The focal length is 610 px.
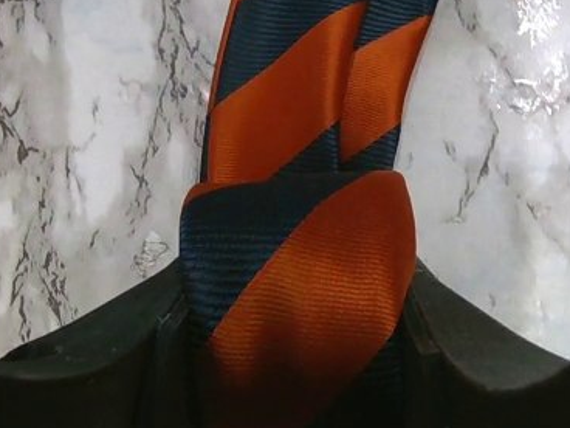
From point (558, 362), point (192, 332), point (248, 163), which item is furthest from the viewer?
point (248, 163)

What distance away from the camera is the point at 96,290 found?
0.162 meters

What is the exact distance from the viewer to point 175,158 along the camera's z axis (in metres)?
0.159

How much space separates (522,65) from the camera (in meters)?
0.151

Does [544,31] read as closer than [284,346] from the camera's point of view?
No

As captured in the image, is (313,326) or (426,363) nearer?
(426,363)

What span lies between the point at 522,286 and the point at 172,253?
0.090m

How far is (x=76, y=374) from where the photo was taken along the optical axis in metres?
0.065

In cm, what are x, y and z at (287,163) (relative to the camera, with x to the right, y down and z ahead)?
(0.1, -1.2, 14.6)

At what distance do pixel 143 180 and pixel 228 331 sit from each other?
72 millimetres

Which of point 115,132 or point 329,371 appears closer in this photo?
point 329,371

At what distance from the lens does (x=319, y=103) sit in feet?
0.474

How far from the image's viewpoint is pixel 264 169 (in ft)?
0.485

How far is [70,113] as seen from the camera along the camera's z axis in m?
0.162

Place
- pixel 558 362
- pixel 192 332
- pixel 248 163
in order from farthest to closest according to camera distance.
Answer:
pixel 248 163, pixel 192 332, pixel 558 362

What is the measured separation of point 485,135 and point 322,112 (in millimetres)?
44

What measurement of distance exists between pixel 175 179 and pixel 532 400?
0.128 metres

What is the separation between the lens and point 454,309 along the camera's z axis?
93 mm

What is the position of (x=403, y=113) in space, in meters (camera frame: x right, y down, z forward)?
(0.031, -0.026, 0.154)

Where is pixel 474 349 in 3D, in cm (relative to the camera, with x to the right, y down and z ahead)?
(2.4, 1.7, 7.7)

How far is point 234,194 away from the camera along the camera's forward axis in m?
0.109

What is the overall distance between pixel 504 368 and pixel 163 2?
0.425 ft

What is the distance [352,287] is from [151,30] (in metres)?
0.097
